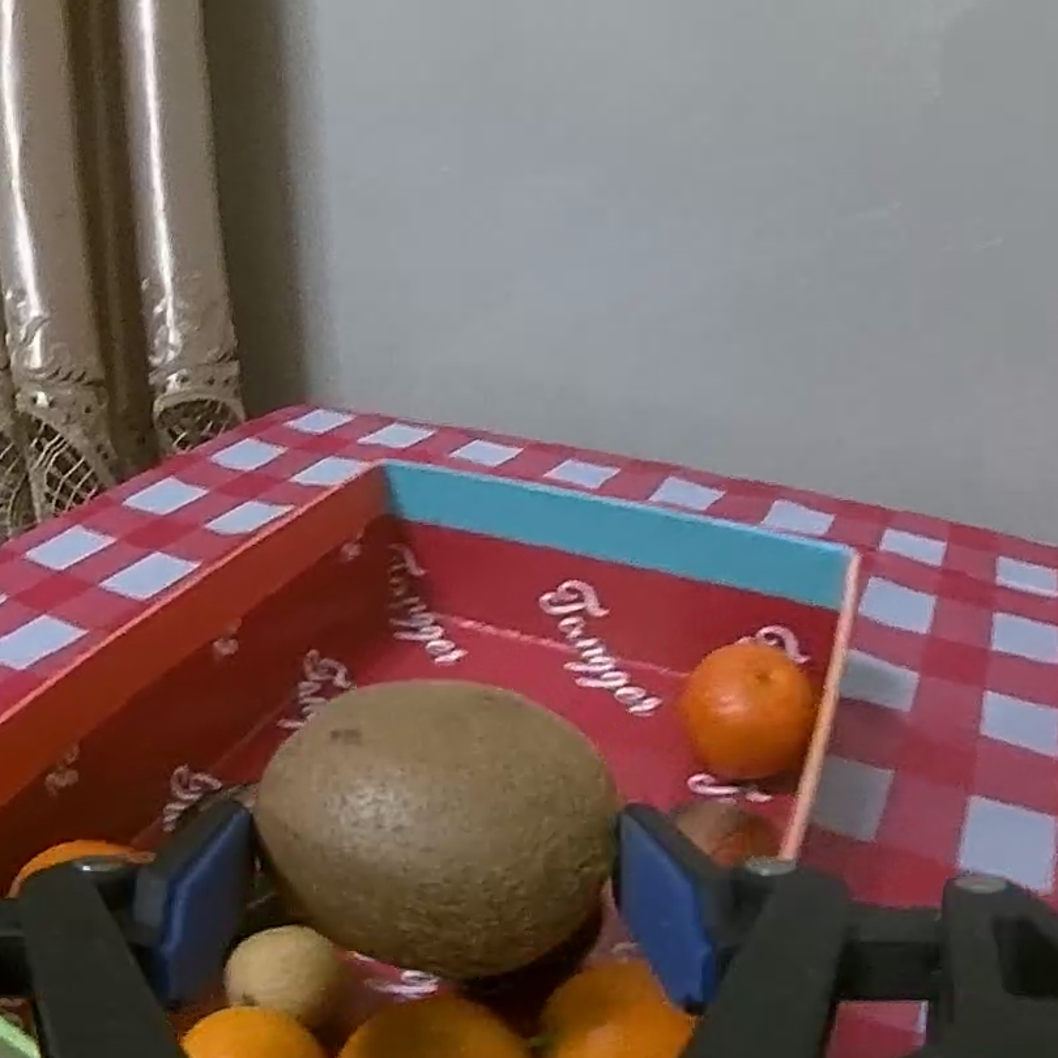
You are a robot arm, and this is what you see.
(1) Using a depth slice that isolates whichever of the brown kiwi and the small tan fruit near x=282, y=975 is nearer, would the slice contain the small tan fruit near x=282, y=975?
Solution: no
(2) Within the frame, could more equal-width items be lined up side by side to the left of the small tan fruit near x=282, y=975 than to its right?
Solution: no
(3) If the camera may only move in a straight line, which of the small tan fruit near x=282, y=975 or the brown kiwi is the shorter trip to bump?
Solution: the brown kiwi
